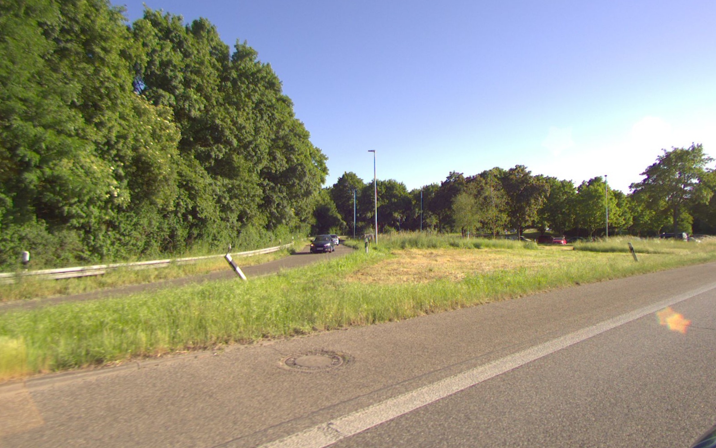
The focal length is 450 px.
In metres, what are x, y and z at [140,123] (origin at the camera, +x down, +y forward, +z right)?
(-4.10, 18.69, -9.26)

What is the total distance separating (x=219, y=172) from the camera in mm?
31823

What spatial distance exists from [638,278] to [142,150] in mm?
18566

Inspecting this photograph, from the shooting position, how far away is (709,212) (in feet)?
215

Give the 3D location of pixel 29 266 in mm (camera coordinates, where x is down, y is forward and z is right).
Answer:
(1163, 12315, -9287)

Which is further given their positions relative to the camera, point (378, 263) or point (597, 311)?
point (378, 263)

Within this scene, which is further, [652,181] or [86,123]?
[652,181]

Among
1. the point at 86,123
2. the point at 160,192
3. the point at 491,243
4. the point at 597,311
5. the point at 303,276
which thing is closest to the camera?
the point at 597,311

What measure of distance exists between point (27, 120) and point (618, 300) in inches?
660

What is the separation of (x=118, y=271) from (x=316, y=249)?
21588 mm

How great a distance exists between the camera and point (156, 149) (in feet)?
61.1

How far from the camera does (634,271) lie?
55.0 feet

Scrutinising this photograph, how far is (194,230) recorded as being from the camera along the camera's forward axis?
24.4m

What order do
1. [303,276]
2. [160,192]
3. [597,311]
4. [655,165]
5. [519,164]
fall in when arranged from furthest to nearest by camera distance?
[519,164] > [655,165] > [160,192] > [303,276] > [597,311]

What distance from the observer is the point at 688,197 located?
65.1m

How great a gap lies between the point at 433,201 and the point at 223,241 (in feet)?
184

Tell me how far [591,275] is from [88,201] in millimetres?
17500

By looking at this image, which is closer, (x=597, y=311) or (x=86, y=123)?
(x=597, y=311)

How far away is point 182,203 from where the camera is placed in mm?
22084

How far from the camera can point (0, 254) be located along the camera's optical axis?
45.6ft

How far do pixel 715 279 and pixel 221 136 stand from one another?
23.8m

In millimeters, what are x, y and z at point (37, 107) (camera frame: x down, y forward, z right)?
(-3316, 12985, -9536)

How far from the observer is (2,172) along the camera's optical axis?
1383 cm
